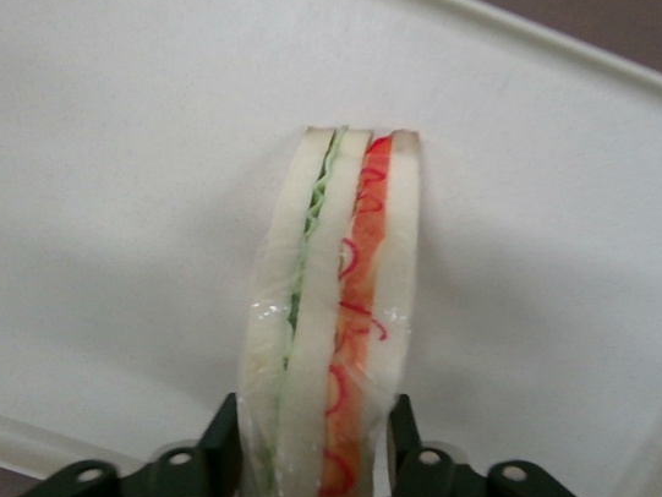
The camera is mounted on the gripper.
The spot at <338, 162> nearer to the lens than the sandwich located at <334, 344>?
no
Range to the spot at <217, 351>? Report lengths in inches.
around 8.9 inches
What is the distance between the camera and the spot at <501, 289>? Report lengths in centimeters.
around 20.8 centimeters
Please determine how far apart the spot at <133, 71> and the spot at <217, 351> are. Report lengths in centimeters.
around 12.7 centimeters
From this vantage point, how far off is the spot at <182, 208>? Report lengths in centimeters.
around 21.2 centimeters
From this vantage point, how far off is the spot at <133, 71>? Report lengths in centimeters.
around 20.1 centimeters
